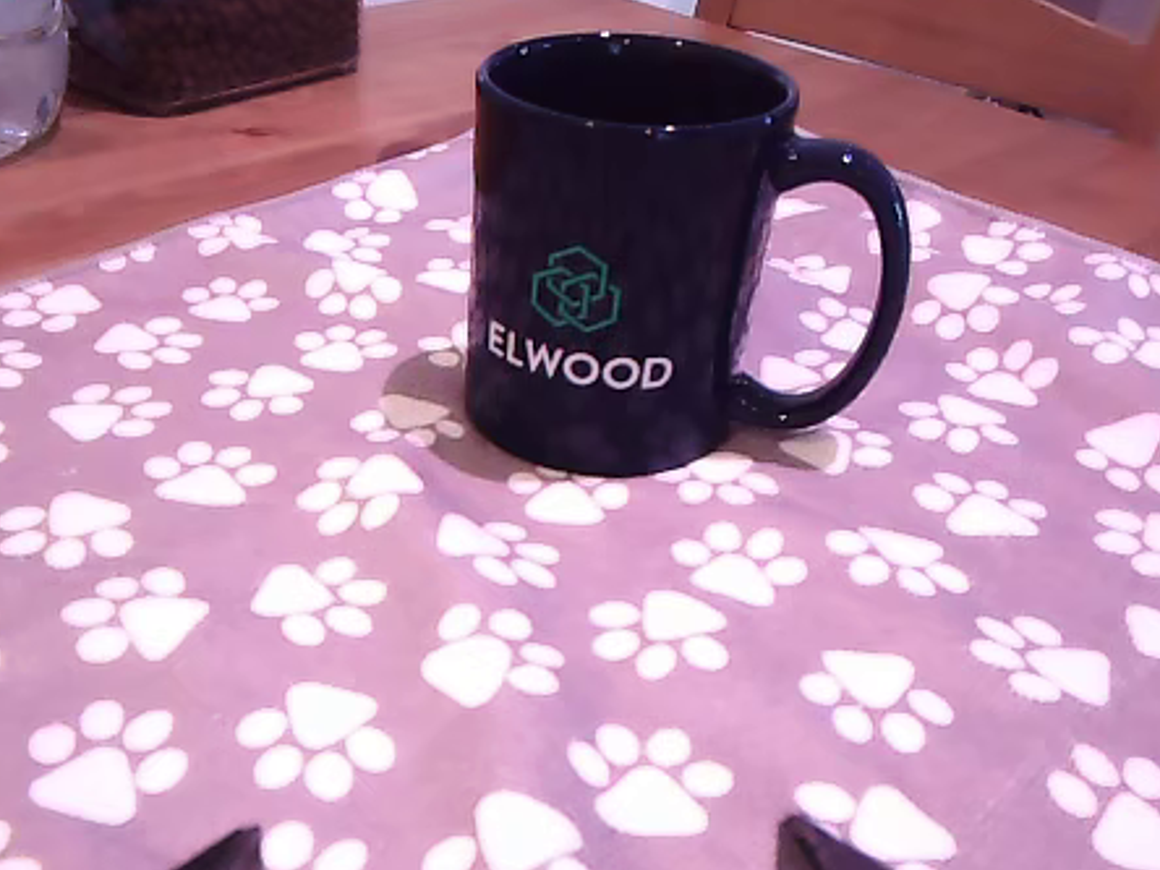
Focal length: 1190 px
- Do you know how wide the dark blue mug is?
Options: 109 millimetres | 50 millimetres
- 109 millimetres
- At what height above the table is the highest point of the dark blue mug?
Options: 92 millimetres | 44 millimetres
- 92 millimetres
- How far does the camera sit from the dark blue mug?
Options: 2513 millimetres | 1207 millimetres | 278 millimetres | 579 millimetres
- 278 millimetres
